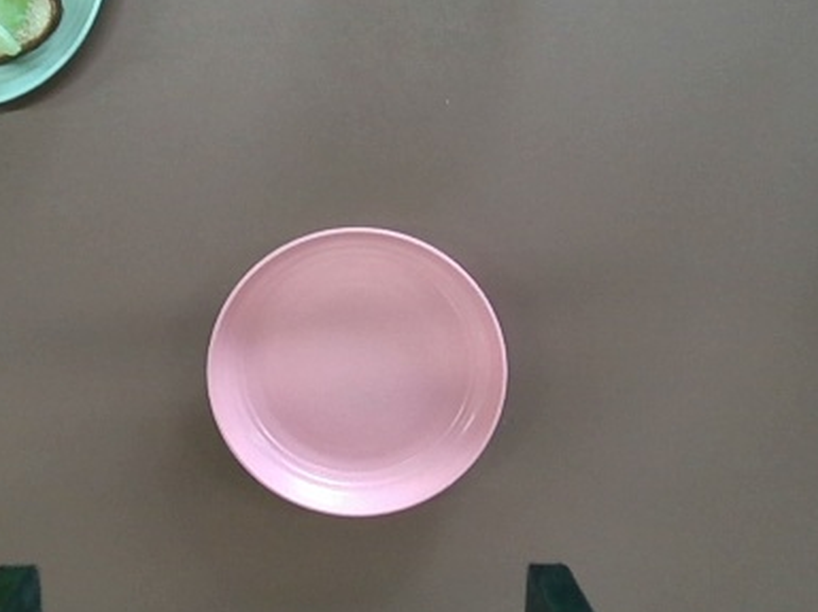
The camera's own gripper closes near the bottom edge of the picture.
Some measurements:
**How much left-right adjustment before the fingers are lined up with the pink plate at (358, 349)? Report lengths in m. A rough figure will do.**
From here, 0.02 m right.

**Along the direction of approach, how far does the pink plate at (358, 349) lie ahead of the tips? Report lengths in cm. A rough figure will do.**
About 40 cm, forward only.

